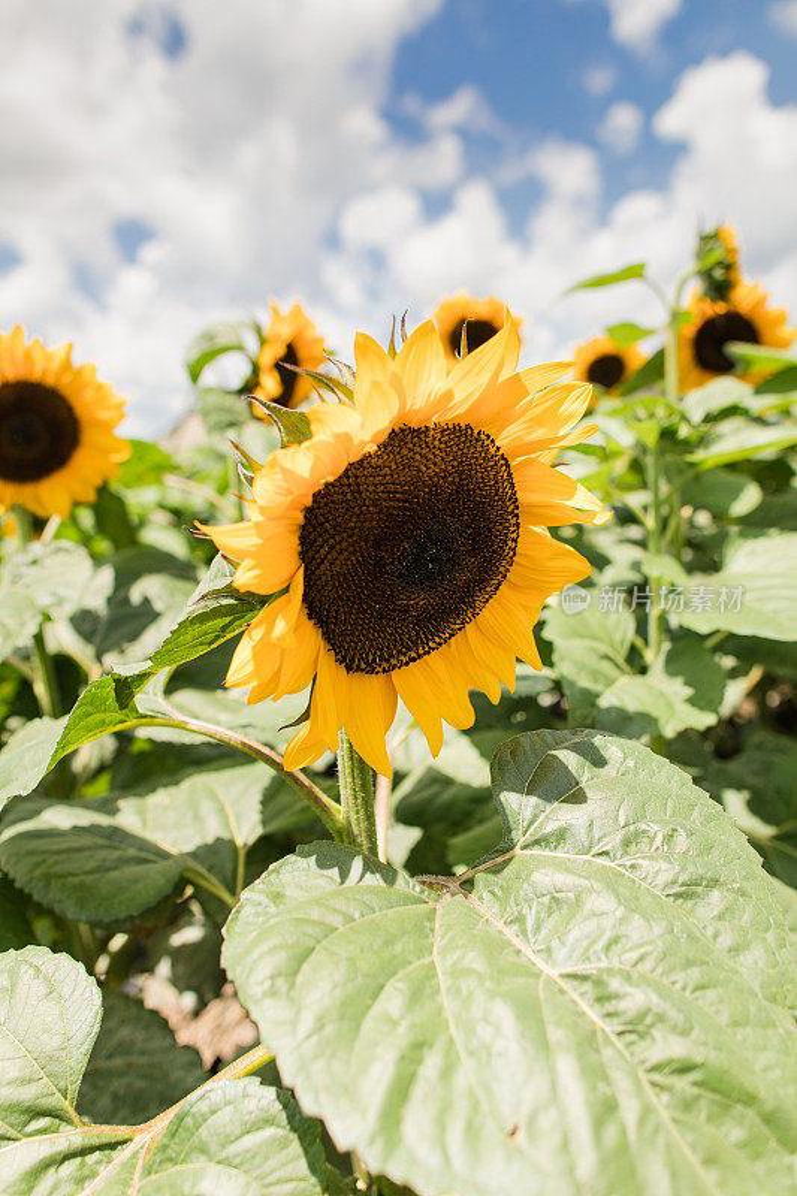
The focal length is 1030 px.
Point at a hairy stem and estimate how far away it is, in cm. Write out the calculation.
Pixel: (265, 757)
Edge pixels: (162, 700), (343, 820)
Size in pixels = sqrt((343 - 162)^2 + (820 - 700)^2) = 217 px
Actual size: about 10.5 cm
Depth = focal length * actual size / size in pixels = 1030 * 10.5 / 217 = 49.8 cm
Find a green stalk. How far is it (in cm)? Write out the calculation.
Pixel: (657, 477)
Edge pixels: (651, 663), (690, 271)
Size in pixels = sqrt((690 - 651)^2 + (663 - 271)^2) = 394 px
Actual size: about 30.6 cm
Depth = focal length * actual size / size in pixels = 1030 * 30.6 / 394 = 80.0 cm
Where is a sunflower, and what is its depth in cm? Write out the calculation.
Pixel: (408, 540)
Edge pixels: (287, 764), (516, 334)
Size in pixels = sqrt((516 - 287)^2 + (764 - 334)^2) = 487 px
Actual size: about 22.1 cm
Depth = focal length * actual size / size in pixels = 1030 * 22.1 / 487 = 46.7 cm
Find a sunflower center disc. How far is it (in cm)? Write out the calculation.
Pixel: (407, 544)
Edge pixels: (335, 658), (485, 434)
Size in pixels = sqrt((485 - 335)^2 + (658 - 434)^2) = 270 px
Actual size: about 12.3 cm
Depth = focal length * actual size / size in pixels = 1030 * 12.3 / 270 = 46.9 cm
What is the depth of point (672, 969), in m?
0.40
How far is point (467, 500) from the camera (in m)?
0.48
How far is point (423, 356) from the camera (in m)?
0.43
